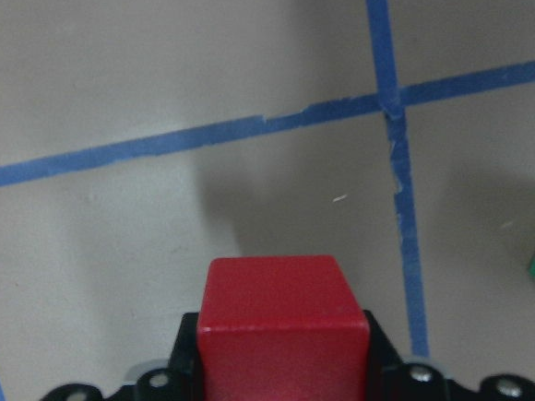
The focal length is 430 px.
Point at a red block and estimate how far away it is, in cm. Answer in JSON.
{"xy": [283, 327], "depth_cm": 12.2}
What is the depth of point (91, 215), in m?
0.220
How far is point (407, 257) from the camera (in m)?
0.224
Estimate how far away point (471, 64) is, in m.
0.204
